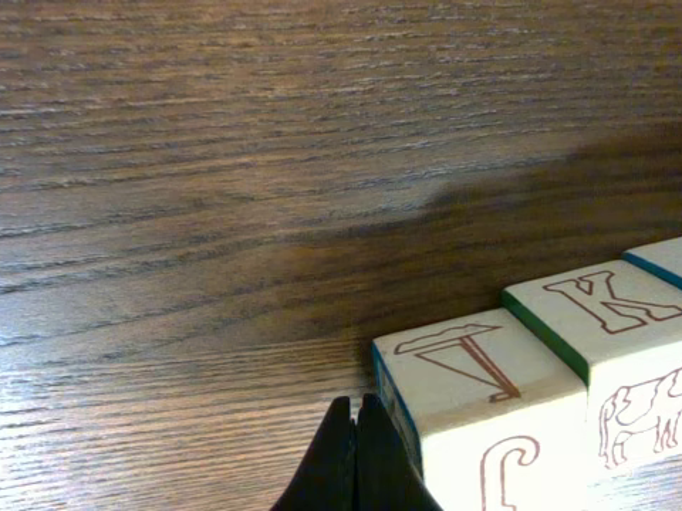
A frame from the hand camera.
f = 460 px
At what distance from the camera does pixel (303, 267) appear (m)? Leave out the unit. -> 0.091
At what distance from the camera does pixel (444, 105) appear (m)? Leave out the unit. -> 0.084
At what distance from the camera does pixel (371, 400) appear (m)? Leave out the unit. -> 0.088
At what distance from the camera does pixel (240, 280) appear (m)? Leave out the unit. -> 0.089
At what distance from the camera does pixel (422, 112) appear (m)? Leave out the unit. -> 0.084
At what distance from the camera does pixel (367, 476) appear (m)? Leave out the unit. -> 0.063
